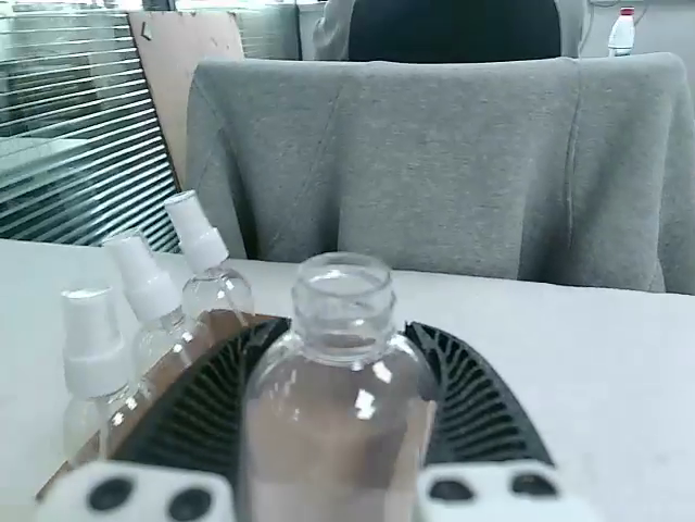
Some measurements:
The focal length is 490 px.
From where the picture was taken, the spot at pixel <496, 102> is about 425 mm away.
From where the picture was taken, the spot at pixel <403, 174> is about 460 mm away.
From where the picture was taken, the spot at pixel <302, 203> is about 517 mm away.
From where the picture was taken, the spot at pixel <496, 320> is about 425 mm away.
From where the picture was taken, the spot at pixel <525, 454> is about 83 mm away.
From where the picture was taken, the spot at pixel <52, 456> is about 301 mm away.
